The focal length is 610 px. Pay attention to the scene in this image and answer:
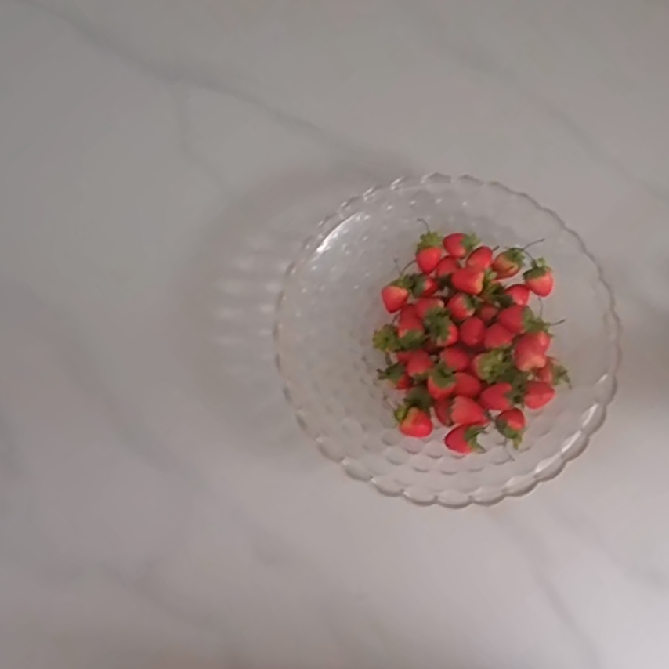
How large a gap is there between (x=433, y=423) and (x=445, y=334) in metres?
0.097

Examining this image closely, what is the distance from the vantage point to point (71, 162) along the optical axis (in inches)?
30.37

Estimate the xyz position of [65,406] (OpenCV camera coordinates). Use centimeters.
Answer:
(-31.8, 8.5, 71.8)

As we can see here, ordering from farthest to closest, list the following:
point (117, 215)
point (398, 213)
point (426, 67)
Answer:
point (426, 67)
point (117, 215)
point (398, 213)

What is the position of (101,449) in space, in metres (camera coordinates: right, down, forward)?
(-0.269, 0.133, 0.701)

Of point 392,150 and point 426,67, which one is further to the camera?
point 426,67

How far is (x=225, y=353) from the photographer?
70.6cm

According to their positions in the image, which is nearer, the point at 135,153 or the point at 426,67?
the point at 135,153

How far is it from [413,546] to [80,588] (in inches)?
14.06

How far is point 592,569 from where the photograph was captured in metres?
0.639

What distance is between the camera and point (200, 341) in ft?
2.336

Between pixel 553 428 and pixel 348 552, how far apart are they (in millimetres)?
254

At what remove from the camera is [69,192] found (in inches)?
29.93

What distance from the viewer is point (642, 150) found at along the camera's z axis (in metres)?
0.938

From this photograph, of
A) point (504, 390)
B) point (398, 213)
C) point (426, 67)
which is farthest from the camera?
point (426, 67)

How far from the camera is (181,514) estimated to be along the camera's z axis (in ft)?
2.214

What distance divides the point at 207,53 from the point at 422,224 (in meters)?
0.435

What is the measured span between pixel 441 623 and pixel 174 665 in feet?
0.907

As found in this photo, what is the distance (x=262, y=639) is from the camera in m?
0.632

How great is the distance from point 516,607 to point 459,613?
0.059 meters

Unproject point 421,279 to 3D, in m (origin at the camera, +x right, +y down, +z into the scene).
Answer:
(0.098, -0.063, 0.690)

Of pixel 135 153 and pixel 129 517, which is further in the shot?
pixel 135 153

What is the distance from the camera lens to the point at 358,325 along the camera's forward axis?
2.274 feet
